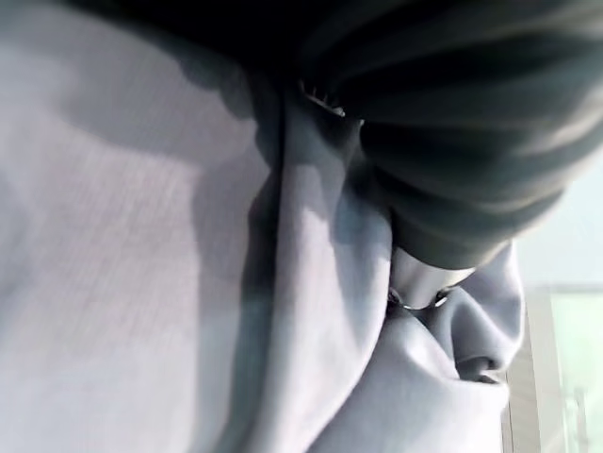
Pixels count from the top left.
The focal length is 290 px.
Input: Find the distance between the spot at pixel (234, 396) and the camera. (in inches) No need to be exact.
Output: 3 in
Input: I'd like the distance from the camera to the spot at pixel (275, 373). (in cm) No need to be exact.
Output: 7 cm
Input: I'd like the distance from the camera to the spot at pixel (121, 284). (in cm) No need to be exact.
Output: 6 cm
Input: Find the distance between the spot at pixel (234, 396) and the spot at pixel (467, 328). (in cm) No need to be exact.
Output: 7 cm
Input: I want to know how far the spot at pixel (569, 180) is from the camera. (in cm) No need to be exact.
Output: 6 cm
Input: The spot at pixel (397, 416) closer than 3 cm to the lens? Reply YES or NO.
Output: NO
